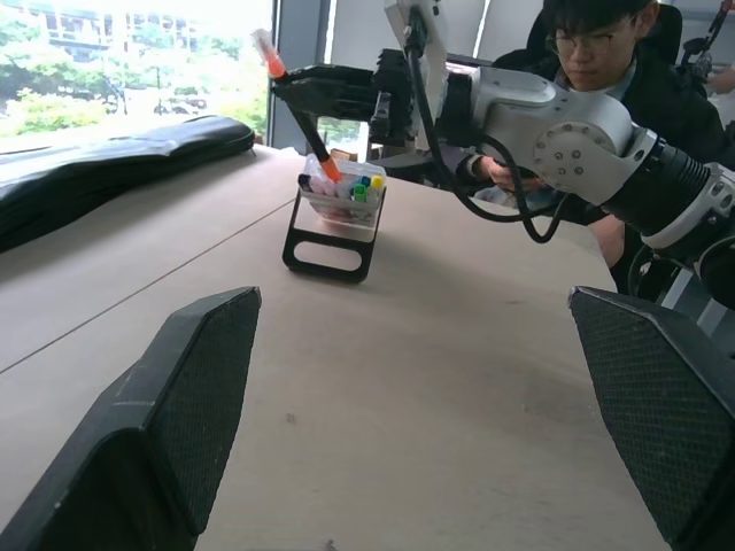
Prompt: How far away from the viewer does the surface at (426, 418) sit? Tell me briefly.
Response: Somewhere near 246 mm.

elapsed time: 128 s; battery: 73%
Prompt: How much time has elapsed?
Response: 128 s

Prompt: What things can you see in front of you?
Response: A table, a robot arm, a container of pens on a black stand, a seated person, a window, a black covering and gripper fingers

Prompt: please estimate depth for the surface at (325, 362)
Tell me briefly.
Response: 277 mm, roughly.

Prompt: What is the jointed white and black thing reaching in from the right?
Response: A robot arm

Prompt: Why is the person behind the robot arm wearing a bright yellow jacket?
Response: The jacket isn't yellow; it's dark.

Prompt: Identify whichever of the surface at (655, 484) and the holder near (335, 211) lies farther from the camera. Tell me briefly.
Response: The holder near (335, 211).

